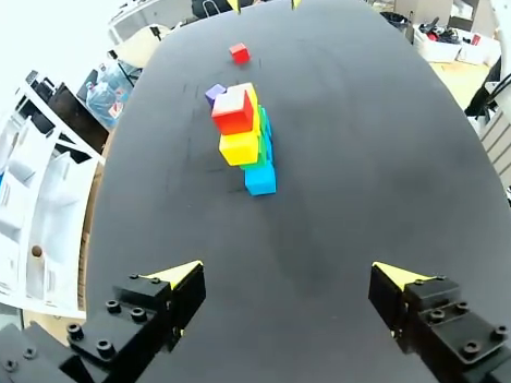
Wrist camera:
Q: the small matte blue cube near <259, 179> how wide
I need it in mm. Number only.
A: 35
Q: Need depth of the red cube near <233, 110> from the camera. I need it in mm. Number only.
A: 188
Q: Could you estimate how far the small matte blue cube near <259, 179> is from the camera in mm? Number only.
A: 256
